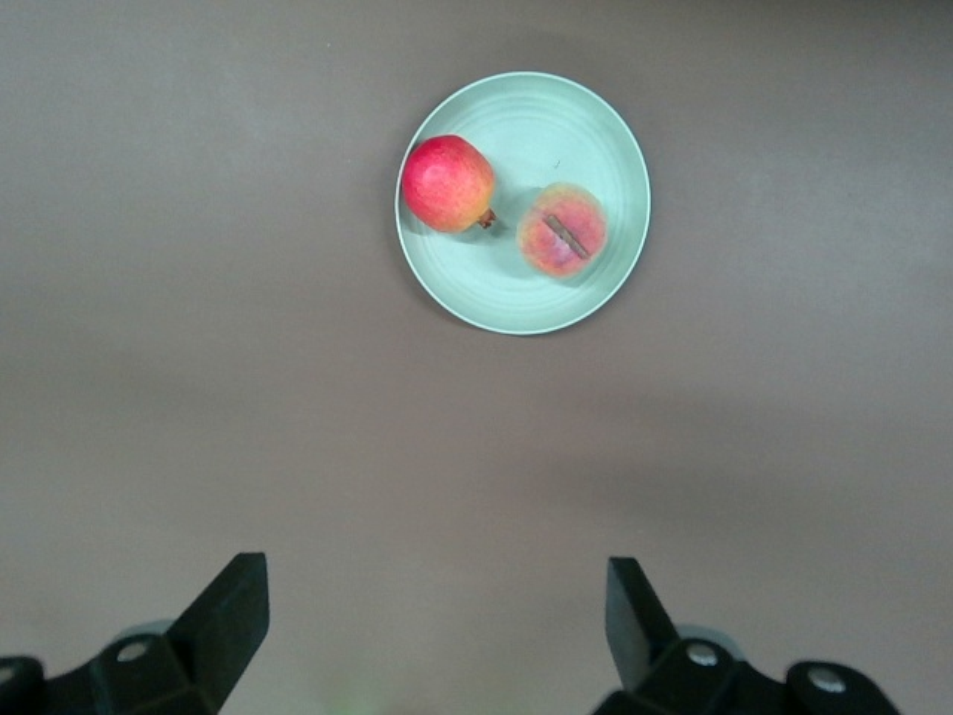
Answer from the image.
If we only count the gripper's forward direction, how far is the red fruit located at (448,182) from the fingertips? (Unit: cm) Roughly is fine. Reply in plain English. -> Still 31 cm.
How far must the arm move sideways so the gripper is aligned with the mint green plate located at (544,133)? (Unit: cm) Roughly is fine. Reply in plain English. -> Should be 7 cm to the right.
How far away along the pointing direction is the mint green plate located at (544,133) from the gripper fingertips? (Unit: cm) Roughly is fine. Reply in plain English. -> Looks like 38 cm.
